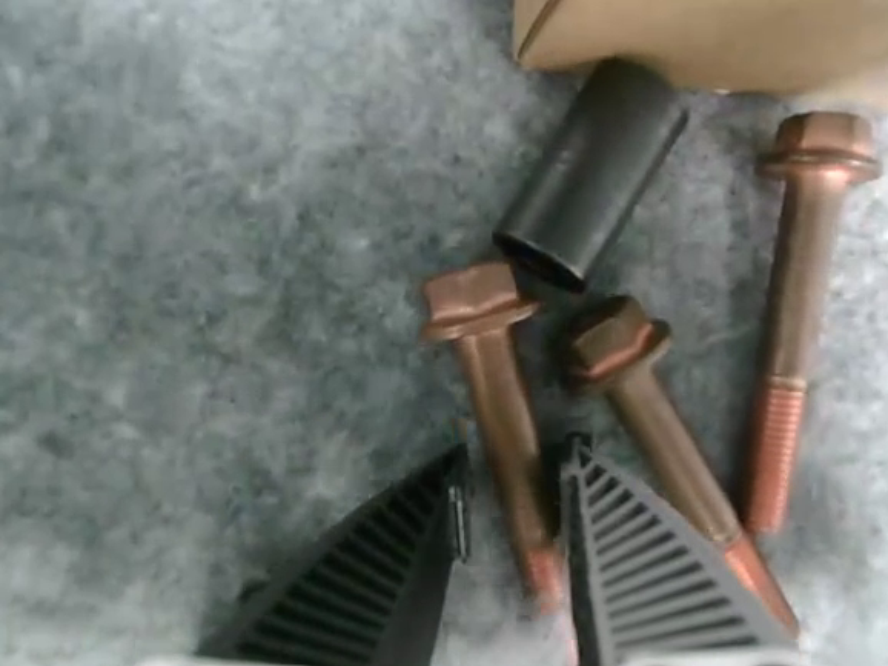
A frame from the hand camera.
1. Estimate the real-world distance between the grey mat near (185, 276) and the loose sleeve near (592, 171).
Approximately 6.5 cm.
2. longest dimension the loose sleeve near (592, 171)
Probably 3.6 cm.
3. Tell me the width of the loose sleeve near (592, 171) in the real world.
Maybe 1.7 cm.
